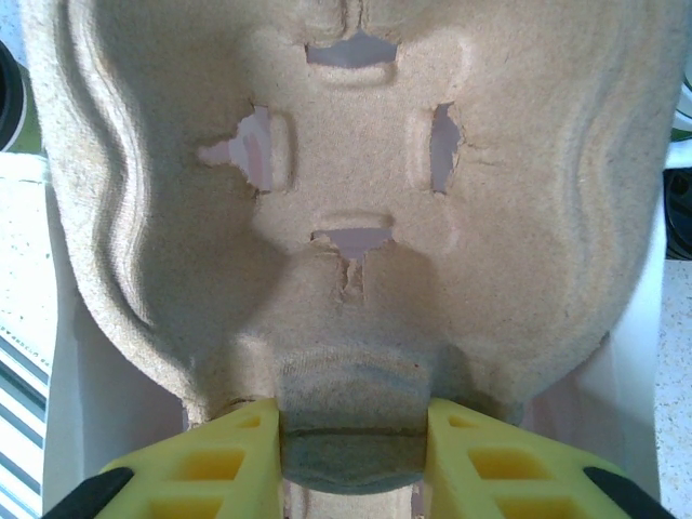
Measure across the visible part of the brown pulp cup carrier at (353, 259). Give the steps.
Physical span ≈ 10.0 cm
Opposite edges: (70, 259), (643, 259)
Apparent span = 643 - 70 = 573 px
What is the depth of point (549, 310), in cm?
8.2
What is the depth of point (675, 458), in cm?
34.2
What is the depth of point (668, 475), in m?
0.34
